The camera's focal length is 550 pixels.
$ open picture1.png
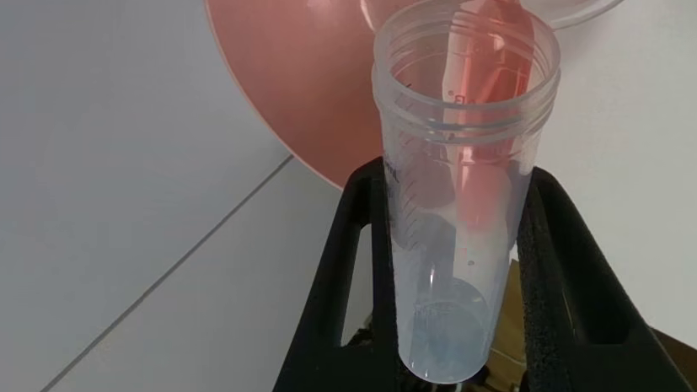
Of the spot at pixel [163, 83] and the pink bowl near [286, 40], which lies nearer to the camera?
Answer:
the pink bowl near [286, 40]
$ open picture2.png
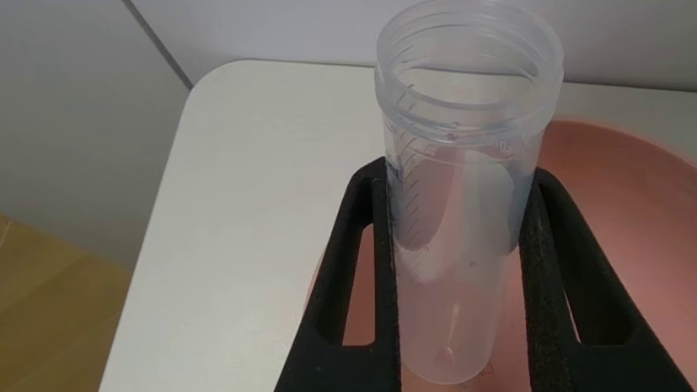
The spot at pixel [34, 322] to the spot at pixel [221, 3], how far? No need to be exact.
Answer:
104 centimetres
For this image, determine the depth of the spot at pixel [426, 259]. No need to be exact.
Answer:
12 centimetres
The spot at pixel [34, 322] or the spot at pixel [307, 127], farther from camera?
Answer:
the spot at pixel [34, 322]
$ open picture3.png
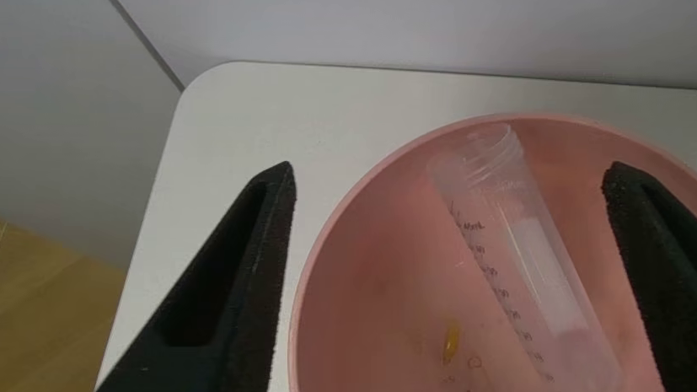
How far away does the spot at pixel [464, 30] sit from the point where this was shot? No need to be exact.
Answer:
24 centimetres
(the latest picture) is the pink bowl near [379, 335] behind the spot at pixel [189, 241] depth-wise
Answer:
no
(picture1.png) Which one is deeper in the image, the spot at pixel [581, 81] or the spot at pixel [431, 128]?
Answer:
the spot at pixel [581, 81]
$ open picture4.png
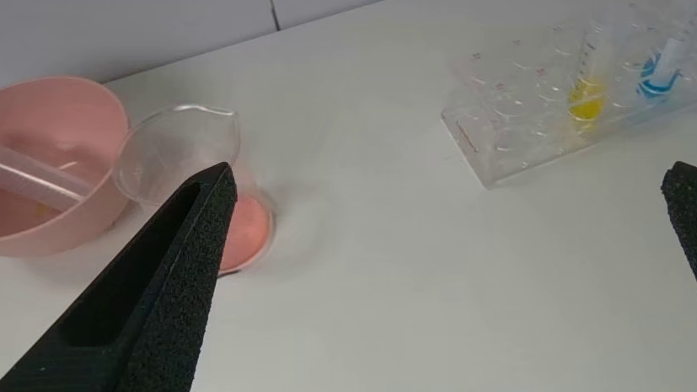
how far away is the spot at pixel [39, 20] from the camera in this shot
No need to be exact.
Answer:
48 centimetres
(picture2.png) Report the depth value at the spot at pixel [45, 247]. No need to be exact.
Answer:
113 centimetres
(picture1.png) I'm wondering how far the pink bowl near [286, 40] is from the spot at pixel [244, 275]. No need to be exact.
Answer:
25 centimetres
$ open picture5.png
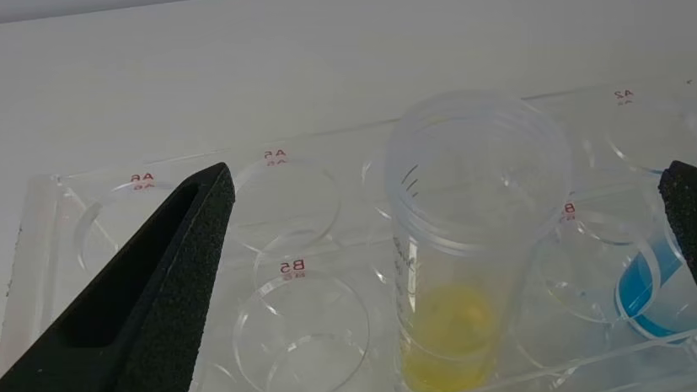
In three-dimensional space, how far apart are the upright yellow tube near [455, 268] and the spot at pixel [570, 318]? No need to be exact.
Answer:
12 centimetres
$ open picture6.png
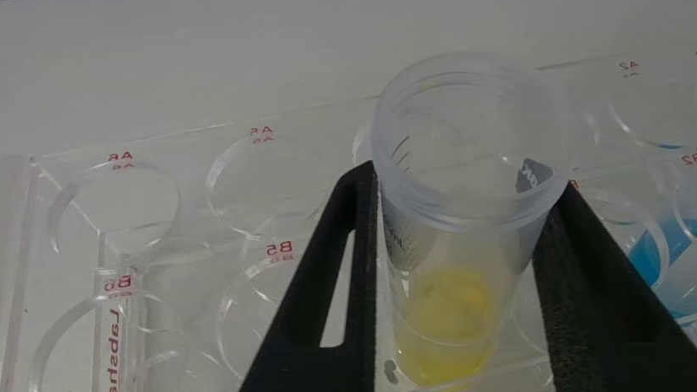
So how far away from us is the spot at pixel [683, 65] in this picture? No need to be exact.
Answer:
25 centimetres
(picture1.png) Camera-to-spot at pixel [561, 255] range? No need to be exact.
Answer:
10 centimetres
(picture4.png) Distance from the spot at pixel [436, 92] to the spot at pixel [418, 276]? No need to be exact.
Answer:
19 centimetres
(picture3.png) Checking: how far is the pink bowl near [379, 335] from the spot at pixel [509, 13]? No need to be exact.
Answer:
14 centimetres
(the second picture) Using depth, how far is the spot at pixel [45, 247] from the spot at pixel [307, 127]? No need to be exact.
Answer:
104 centimetres
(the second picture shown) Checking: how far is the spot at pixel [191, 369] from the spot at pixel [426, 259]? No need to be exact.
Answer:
16 centimetres
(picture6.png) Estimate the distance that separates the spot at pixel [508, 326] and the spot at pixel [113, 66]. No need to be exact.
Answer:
22 centimetres
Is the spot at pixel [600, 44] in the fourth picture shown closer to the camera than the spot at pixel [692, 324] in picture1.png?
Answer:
no
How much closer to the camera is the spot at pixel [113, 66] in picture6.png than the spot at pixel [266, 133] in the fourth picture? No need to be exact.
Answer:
23 centimetres
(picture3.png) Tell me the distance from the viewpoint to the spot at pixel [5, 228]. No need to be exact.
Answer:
116 centimetres
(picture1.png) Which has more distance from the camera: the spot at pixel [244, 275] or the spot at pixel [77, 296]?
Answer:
the spot at pixel [244, 275]
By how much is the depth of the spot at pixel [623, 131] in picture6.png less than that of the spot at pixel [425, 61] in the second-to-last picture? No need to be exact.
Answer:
5 centimetres
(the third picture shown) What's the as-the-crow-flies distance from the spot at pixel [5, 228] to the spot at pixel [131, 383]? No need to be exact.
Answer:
127 centimetres
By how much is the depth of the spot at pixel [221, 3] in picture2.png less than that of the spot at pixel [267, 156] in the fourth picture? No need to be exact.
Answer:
24 centimetres
